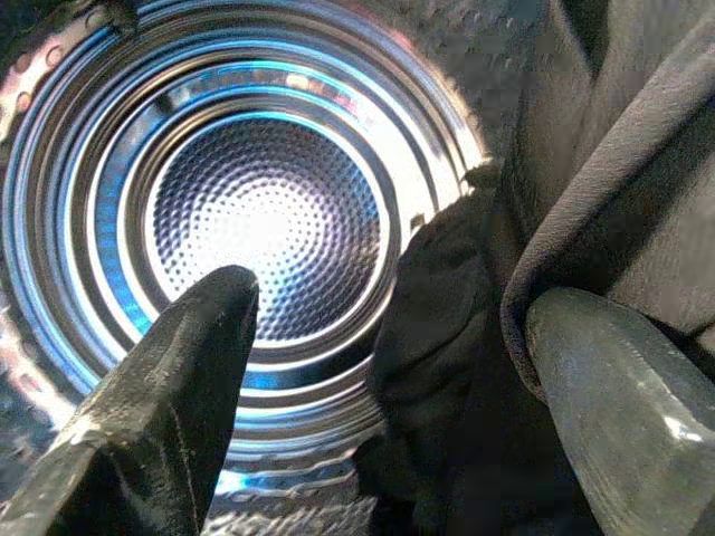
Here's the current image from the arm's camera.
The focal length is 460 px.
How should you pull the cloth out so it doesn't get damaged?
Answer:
Grip a thick fold and pull slowly
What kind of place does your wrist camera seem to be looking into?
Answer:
Inside a washing machine or dryer
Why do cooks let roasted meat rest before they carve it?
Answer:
So it keeps its juices
How far back from the lens is pixel (x=685, y=278) (centimetres)? Just the number.
Answer:
8
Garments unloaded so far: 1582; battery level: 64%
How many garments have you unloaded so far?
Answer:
You have unloaded 1582 garments so far.
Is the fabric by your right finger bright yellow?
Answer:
No, it's dark, black or grey
Report the depth value at the dark garment near (x=603, y=166). Answer in centimetres. Just the number.
Answer:
8
Distance of the shiny steel drum near (x=263, y=218) from the lens (centimetres)? Just the number.
Answer:
58
